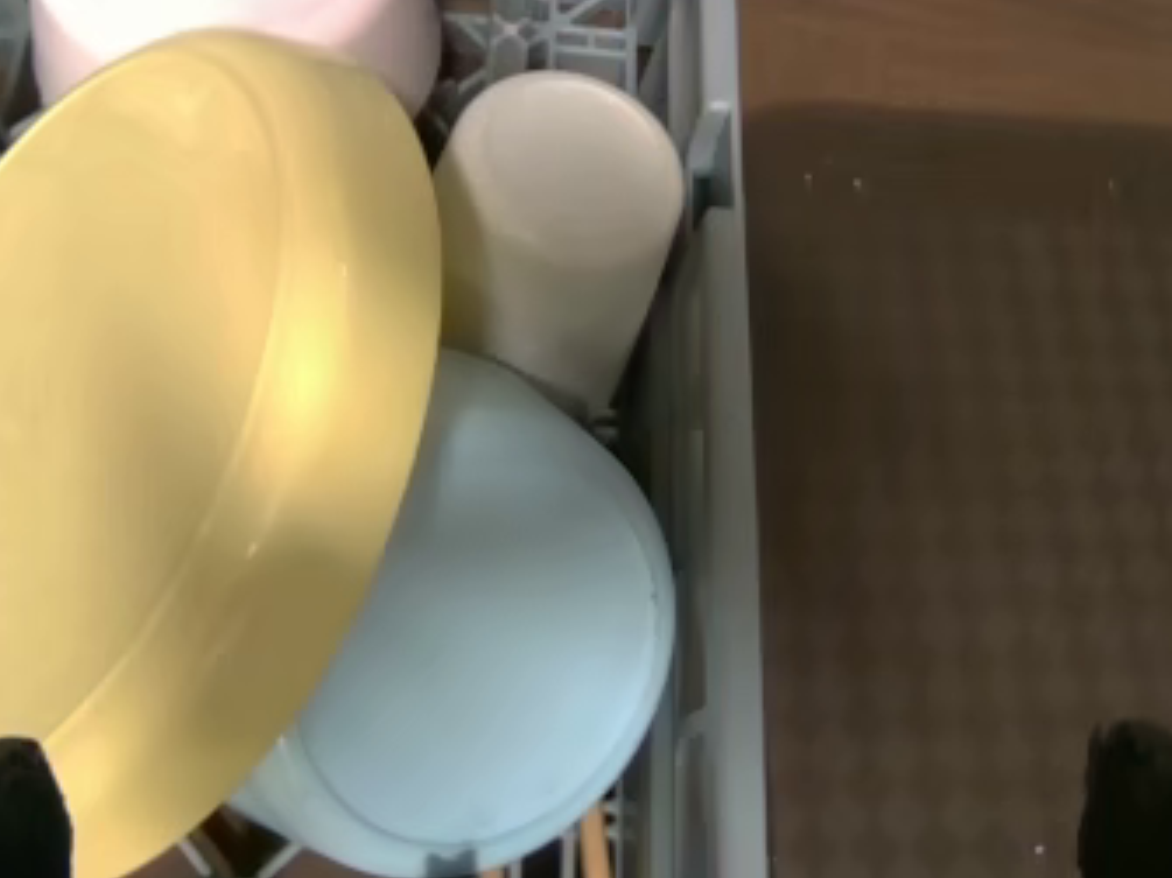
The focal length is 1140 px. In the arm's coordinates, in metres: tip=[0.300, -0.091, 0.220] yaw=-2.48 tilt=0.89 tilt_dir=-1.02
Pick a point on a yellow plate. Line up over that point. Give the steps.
Yellow plate: at (134, 442)
Going straight down, the gripper lands at: (451, 857)
Gap right in the image ≈ -0.061 m
Gap up in the image ≈ 0.064 m
Image right, in the arm's axes = (cos(yaw), sin(yaw)) = (cos(-2.48), sin(-2.48)) = (-0.789, -0.614)
Image up, in the arm's axes = (-sin(yaw), cos(yaw)) = (0.614, -0.789)
Move = gap right · image right + gap up · image up = -0.061 · (-0.789, -0.614) + 0.064 · (0.614, -0.789) = (0.087, -0.013) m
New position = tip + move = (0.300, -0.091) + (0.087, -0.013) = (0.387, -0.104) m
Distance to move = √(0.087² + (-0.013)²) = 0.088 m
Lined up before the move (within 0.02 m)? 0.088 ≥ 0.02, so no
